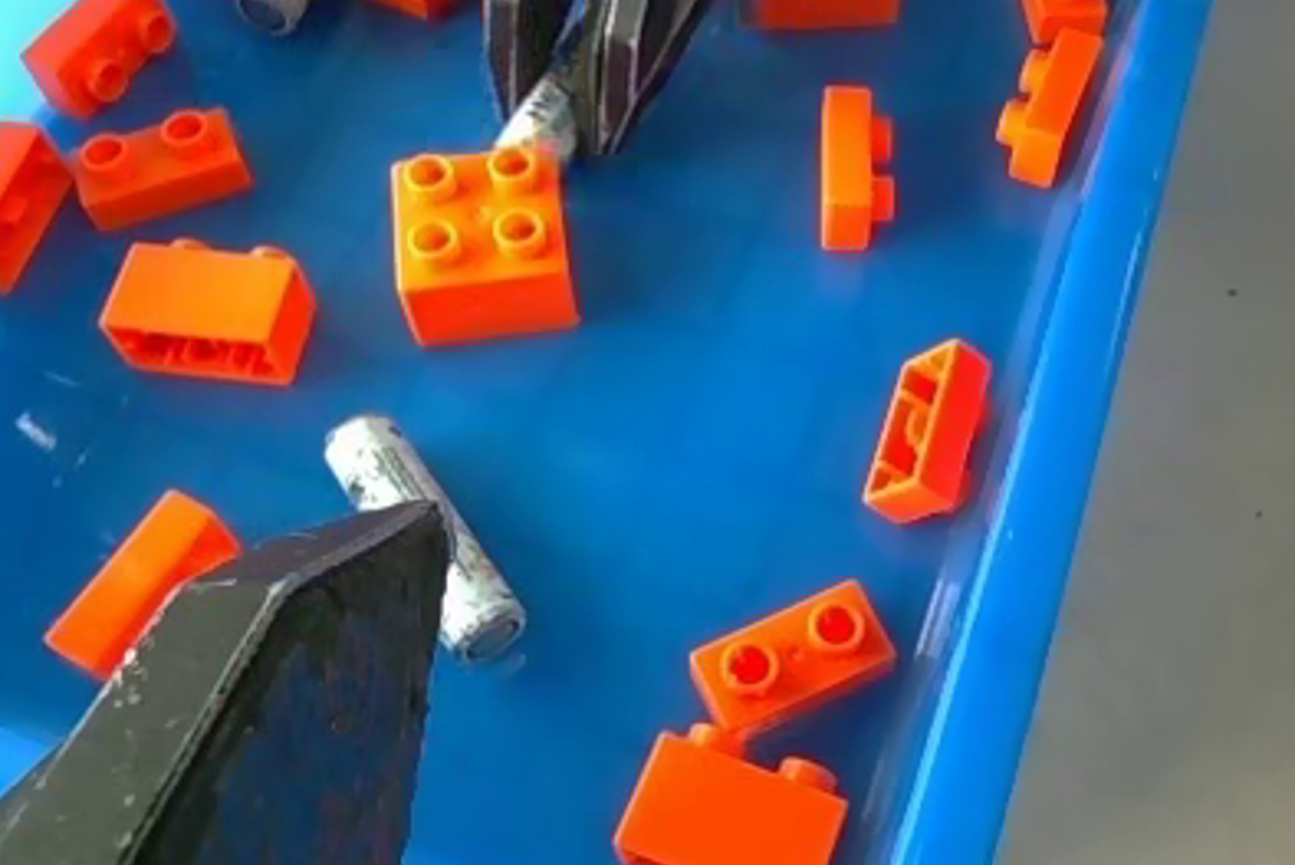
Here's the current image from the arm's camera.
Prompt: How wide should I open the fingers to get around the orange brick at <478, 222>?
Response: The orange brick at <478, 222>: about 0.029 meters.

